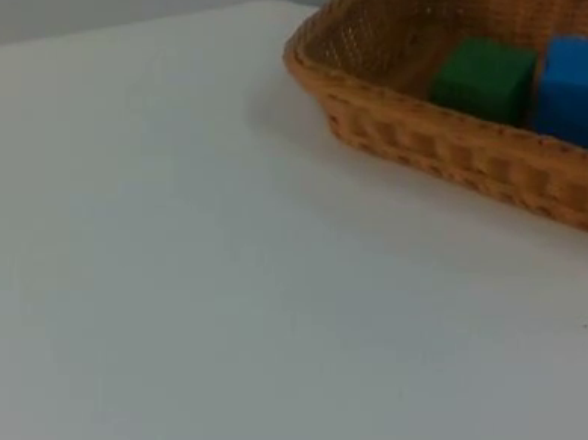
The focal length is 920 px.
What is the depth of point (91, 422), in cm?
49.2
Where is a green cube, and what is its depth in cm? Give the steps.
Position in the image: (484, 80)
Opposite edges: (442, 68), (530, 91)
Span in the image = √((530 - 442)² + (91 - 68)²) = 91 px
Real span ≈ 5.5 cm
Distance from the camera = focal length × real span / span in the image = 920 × 5.5 / 91 = 55.6 cm
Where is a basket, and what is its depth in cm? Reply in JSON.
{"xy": [369, 50], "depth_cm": 65.2}
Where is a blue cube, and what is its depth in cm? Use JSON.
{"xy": [585, 80], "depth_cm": 55.0}
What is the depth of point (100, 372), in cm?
51.4
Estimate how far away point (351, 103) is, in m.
0.568
